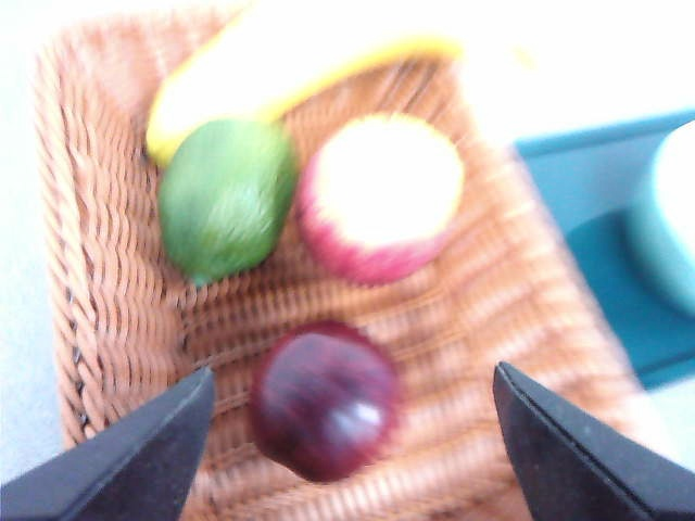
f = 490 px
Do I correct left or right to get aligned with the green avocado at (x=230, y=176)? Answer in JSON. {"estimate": "left"}
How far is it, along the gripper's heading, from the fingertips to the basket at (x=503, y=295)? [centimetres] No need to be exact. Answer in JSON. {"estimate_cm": 10}
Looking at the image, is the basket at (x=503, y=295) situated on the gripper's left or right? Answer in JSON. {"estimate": "right"}
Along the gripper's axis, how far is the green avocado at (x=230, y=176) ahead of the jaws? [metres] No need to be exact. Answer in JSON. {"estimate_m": 0.10}
